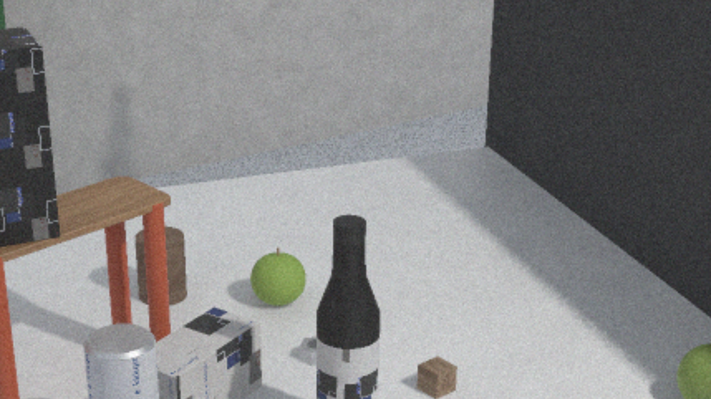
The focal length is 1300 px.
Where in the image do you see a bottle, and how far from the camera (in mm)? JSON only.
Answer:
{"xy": [348, 346], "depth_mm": 1194}

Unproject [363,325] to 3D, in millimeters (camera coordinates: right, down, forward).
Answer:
(8, 116, 1189)

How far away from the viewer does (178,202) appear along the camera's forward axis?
70.88 inches

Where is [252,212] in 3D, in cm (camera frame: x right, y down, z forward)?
(-14.0, 1.8, 177.2)

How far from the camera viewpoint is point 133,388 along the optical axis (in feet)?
3.87

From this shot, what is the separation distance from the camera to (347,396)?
47.81 inches

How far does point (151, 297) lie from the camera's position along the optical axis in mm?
1338

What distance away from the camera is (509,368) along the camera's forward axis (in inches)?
54.88

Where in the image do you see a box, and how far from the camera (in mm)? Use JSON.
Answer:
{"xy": [206, 371], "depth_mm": 1259}

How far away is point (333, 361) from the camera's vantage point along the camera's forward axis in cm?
120.3

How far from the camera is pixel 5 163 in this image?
117.2 centimetres

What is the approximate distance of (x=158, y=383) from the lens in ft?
4.05
